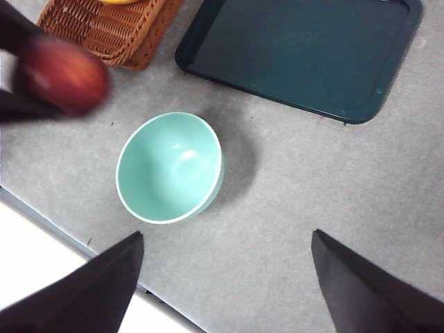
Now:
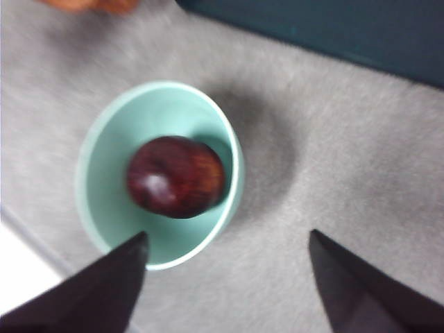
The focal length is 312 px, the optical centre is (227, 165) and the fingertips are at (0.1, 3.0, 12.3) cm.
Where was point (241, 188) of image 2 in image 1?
[221, 180]
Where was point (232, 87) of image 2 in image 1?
[215, 118]
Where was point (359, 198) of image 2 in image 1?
[294, 184]
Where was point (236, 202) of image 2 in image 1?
[217, 188]
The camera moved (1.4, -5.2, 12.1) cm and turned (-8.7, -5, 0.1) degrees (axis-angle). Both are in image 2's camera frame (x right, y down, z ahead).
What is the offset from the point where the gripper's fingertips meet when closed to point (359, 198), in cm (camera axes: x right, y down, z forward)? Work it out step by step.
Match in image 1: (294, 184)
Lens distortion: small
Corrected for the turn = (294, 184) rotated by (8.7, 5, -0.1) degrees = (323, 136)
Parallax in y = 136 - 198 = -62 px
Pixels from centre = 136 - 165 = -29 px
Depth = (focal length * move down - pixels from centre * move ahead) / parallax = (312 * (-5.2) - (-29) * 12.1) / (-62) = (-1622.4 - (-350.9)) / (-62) = -1271.5 / (-62) = 20.5 cm
Right of the camera = (x - centre x) * depth / focal length = (359 - 227) * 20.5 / 312 = 8.7 cm
Down from the camera = (y - centre y) * depth / focal length = (198 - 165) * 20.5 / 312 = 2.2 cm
From the fingertips = (right, down, depth) - fingertips = (8.7, 2.2, 20.5) - (0.1, 3.0, 12.3) = (8.6, -0.8, 8.2) cm
Would the fingertips close on that exact spot? no
